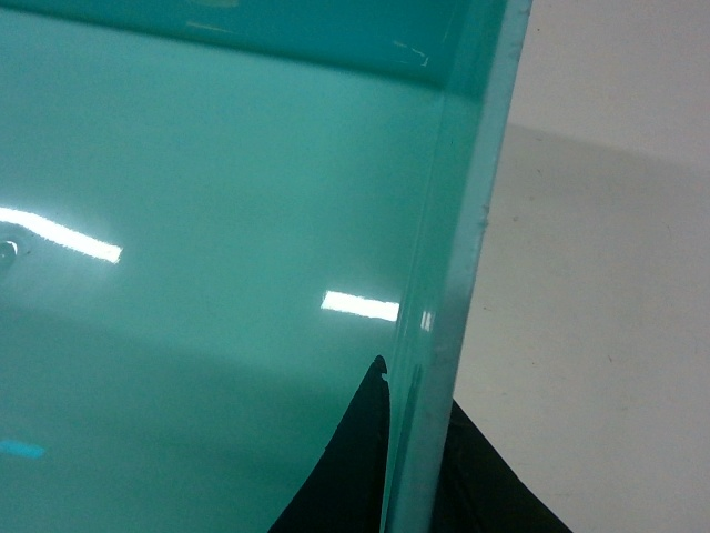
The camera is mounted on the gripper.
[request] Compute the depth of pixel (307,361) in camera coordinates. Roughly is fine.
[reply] 0.16 metres
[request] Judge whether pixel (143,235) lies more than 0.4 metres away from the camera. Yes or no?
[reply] No
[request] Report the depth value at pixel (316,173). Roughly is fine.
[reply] 0.18 metres
